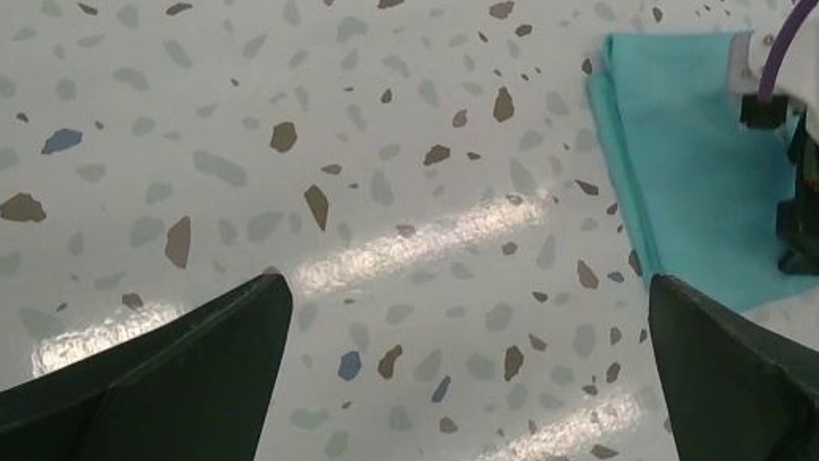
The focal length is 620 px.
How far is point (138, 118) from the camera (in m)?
0.335
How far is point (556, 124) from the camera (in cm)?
42.1
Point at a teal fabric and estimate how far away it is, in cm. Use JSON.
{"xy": [700, 180], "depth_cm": 44.1}
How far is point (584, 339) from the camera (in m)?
0.390
